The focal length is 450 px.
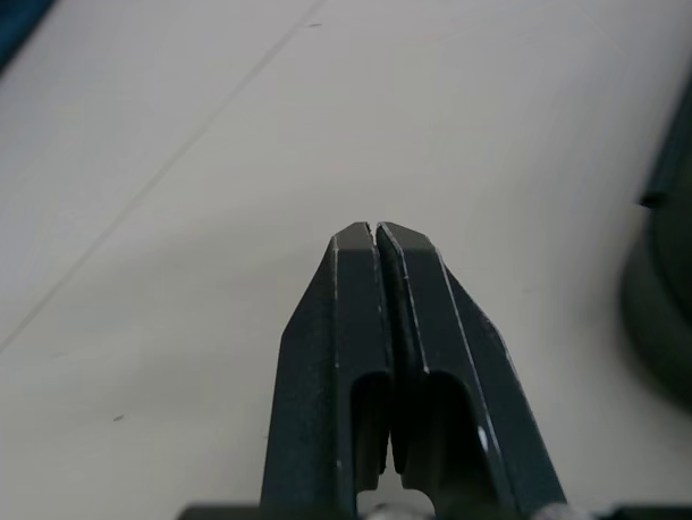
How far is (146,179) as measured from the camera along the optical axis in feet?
0.661

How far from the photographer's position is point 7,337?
0.168 m

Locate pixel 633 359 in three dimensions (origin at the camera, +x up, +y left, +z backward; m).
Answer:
(-0.022, -0.064, -0.099)

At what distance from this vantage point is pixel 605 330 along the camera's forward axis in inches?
4.03

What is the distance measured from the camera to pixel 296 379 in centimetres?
5.8

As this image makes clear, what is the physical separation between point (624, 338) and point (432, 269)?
0.061m

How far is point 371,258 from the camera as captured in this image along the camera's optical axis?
0.237 ft

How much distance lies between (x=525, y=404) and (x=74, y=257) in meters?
0.189

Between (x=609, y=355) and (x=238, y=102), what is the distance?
177 millimetres

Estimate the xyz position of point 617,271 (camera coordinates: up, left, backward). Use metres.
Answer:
(-0.003, -0.067, -0.109)

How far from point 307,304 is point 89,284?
0.468ft

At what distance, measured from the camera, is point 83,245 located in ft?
0.619

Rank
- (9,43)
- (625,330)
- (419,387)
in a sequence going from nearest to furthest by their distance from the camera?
(419,387) < (625,330) < (9,43)

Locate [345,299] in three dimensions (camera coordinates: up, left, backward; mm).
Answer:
(-6, 0, -65)

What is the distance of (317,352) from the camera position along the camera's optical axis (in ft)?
0.199

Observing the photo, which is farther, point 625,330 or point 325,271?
point 625,330

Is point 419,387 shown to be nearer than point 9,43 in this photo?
Yes

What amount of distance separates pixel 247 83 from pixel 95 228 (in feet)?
0.308

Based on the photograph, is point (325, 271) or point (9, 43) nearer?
point (325, 271)

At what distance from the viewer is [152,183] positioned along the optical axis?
199 millimetres

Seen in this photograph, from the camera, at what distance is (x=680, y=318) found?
0.089 meters

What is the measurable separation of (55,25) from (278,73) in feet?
0.607

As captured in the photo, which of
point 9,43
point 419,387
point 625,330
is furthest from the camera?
point 9,43
